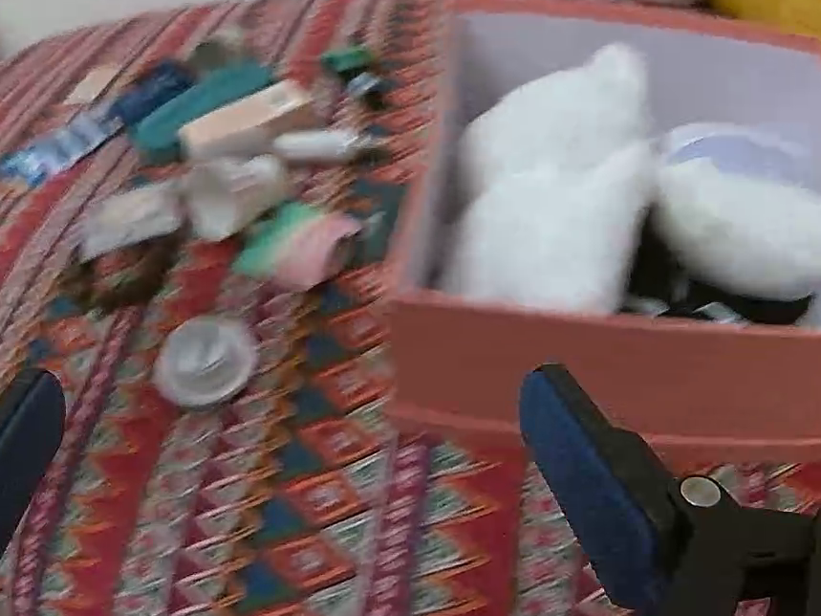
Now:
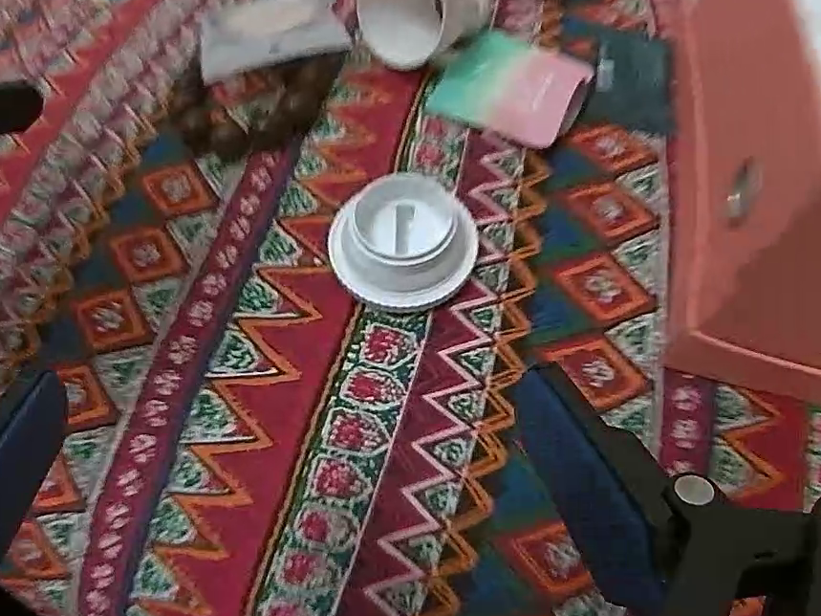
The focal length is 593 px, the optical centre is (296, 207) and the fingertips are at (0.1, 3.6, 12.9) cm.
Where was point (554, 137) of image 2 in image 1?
[320, 280]
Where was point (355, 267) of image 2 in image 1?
[173, 379]
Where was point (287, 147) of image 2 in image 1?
[142, 303]
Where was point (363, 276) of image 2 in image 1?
[178, 384]
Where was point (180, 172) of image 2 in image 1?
[73, 322]
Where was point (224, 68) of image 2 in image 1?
[98, 249]
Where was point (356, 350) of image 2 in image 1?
[176, 431]
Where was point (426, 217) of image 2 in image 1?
[215, 344]
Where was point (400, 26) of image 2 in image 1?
[215, 210]
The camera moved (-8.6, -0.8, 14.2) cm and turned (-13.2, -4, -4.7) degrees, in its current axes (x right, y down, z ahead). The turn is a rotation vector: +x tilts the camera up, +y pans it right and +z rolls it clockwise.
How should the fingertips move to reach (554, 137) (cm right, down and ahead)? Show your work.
Same point in image 1: (320, 280)
Lens distortion: too large to triangulate
Estimated depth: about 28.3 cm
Right of the camera: about 13.3 cm
Down from the camera: about -3.6 cm
Offset = (right, down, depth) - fingertips = (13.3, -3.6, 28.3) - (0.1, 3.6, 12.9) = (13.2, -7.2, 15.4) cm
Between the fingers? no
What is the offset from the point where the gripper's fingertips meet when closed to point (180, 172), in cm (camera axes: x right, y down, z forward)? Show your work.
Same point in image 1: (73, 322)
Lens distortion: too large to triangulate
Estimated depth: about 32.8 cm
Right of the camera = (x - centre x) * depth / focal length = (180 - 296) * 32.8 / 593 = -6.4 cm
Down from the camera = (y - centre y) * depth / focal length = (172 - 207) * 32.8 / 593 = -1.9 cm
Offset = (right, down, depth) - fingertips = (-6.4, -1.9, 32.8) - (0.1, 3.6, 12.9) = (-6.5, -5.5, 19.9) cm
Between the fingers? no
